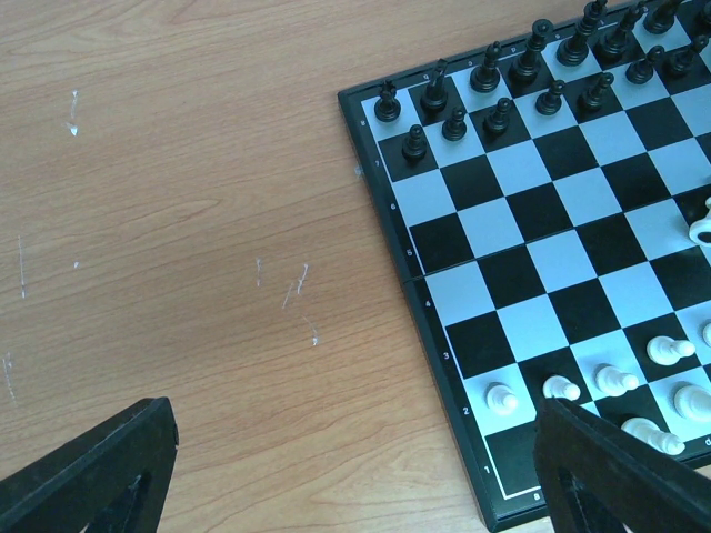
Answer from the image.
Query: Is the board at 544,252 less than 9 centimetres away from the gripper tips or not?
Result: No
Query: If the hand keeps moving straight where it points, how far until the fingertips are level with the white pawn at 664,350?
Result: That'd be 12.2 centimetres.
Query: Is the white pawn at 664,350 located on the left relative to the gripper in this image?
Result: No
